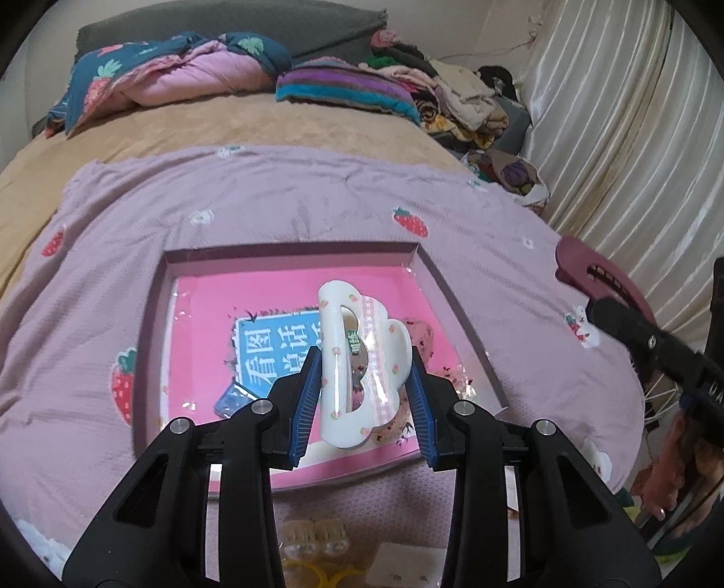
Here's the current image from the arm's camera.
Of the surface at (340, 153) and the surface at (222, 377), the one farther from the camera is the surface at (340, 153).
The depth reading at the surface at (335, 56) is 134.2 centimeters.
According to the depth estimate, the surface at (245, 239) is 31.2 centimeters from the camera.
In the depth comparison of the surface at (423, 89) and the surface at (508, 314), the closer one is the surface at (508, 314).
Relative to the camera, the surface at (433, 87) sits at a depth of 128.2 centimeters.
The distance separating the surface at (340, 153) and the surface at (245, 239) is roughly 34.6 centimeters.
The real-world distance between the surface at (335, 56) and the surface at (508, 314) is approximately 187.5 centimeters.
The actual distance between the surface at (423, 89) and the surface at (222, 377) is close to 165.4 centimeters.
